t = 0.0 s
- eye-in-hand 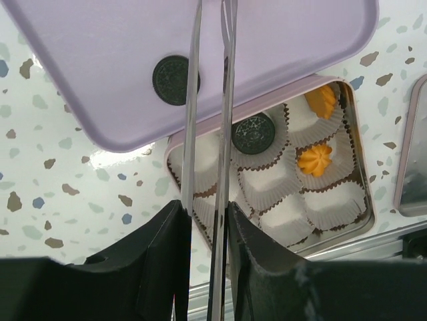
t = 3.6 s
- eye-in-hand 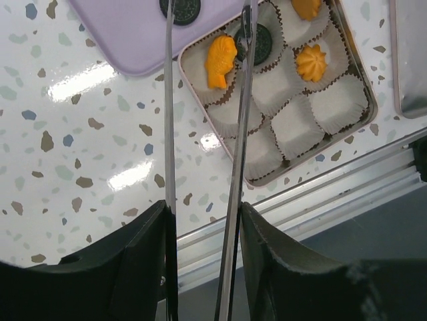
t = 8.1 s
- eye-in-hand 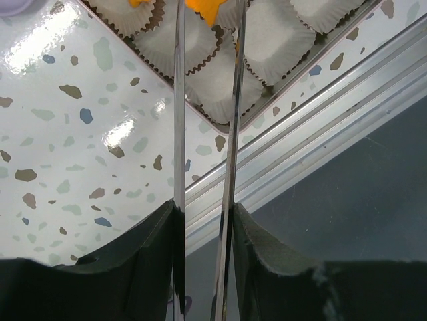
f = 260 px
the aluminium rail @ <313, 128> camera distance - 31.1 cm.
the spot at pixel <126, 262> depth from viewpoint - 6.6 cm.
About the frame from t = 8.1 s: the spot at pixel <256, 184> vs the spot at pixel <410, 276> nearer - The spot at pixel <410, 276>.
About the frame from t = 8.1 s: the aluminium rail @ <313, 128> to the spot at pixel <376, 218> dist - 20.9 cm.
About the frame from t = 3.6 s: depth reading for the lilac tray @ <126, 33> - 29.8 cm.
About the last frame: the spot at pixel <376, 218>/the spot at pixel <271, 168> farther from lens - The spot at pixel <376, 218>.
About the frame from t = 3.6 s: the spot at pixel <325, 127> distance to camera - 34.4 cm.
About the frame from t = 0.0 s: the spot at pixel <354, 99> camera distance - 22.7 cm.
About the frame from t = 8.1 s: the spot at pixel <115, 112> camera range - 26.0 cm.
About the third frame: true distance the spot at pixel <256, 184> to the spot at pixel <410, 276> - 30.4 cm.
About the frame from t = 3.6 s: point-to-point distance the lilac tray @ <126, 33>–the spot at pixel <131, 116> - 9.5 cm.
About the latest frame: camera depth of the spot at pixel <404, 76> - 29.8 cm.
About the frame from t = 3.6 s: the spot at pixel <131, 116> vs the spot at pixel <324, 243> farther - The spot at pixel <324, 243>.
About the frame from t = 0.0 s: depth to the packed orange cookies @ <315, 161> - 28.6 cm.
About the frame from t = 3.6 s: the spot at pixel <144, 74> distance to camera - 30.3 cm.
